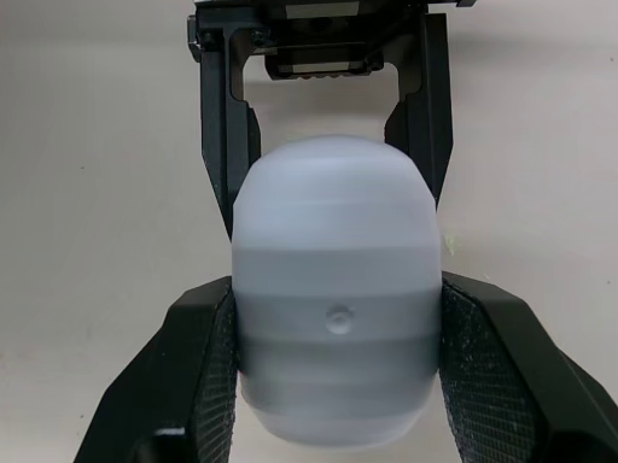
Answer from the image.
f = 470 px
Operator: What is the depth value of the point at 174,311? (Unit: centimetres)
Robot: 7.6 cm
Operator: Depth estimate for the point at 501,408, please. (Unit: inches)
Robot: 2.6 in
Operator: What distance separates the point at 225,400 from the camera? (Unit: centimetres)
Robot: 7.6 cm
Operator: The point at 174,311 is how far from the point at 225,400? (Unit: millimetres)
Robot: 17 mm
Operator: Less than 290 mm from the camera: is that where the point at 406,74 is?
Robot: Yes
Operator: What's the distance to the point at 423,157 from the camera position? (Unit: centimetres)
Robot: 13.7 cm
